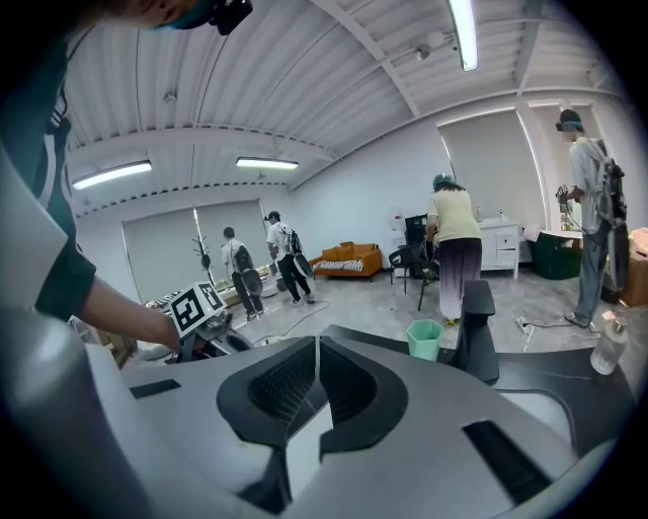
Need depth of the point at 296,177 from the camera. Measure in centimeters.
394.8 cm

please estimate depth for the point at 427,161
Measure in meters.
2.024 m

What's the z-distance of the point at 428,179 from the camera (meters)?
2.110 m

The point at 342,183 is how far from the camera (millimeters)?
3193 mm

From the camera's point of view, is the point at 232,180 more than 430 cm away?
no

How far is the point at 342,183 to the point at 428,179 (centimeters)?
175.8 cm

